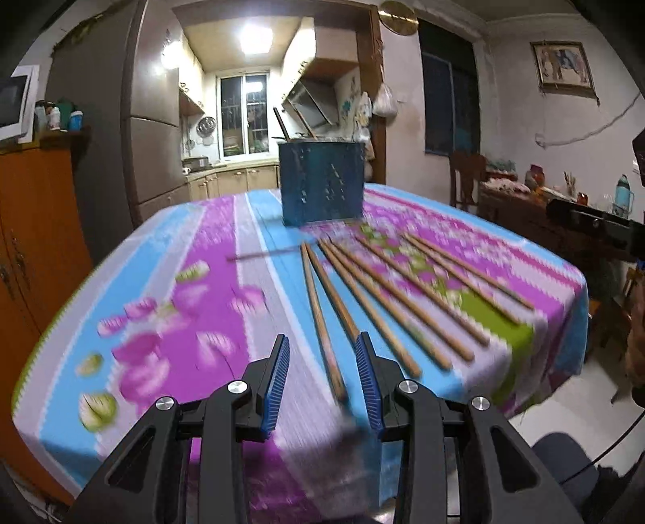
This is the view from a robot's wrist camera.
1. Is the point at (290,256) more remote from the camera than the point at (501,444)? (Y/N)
Y
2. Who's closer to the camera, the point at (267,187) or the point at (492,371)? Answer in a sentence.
Of the two, the point at (267,187) and the point at (492,371), the one nearest the camera is the point at (492,371).
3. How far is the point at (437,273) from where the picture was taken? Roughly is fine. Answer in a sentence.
The scene depth at the point at (437,273) is 250 mm.
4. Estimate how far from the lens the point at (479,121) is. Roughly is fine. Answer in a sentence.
The z-distance from the camera to the point at (479,121) is 1735 mm.
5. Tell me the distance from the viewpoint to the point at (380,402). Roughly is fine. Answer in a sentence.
The depth of the point at (380,402) is 73 mm.
